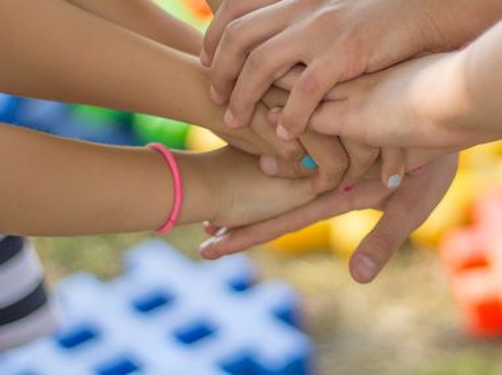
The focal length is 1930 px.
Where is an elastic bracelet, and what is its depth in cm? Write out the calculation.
Position in the image: (175, 187)
Opposite edges: (165, 146), (171, 229)
Span in pixels = √((171 - 165)² + (229 - 146)²) = 83 px
Physical span ≈ 4.8 cm
Distance from the camera = focal length × physical span / span in pixels = 1930 × 4.8 / 83 = 111.6 cm
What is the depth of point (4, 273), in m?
1.12
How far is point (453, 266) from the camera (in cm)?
140.8
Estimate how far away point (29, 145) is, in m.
1.06
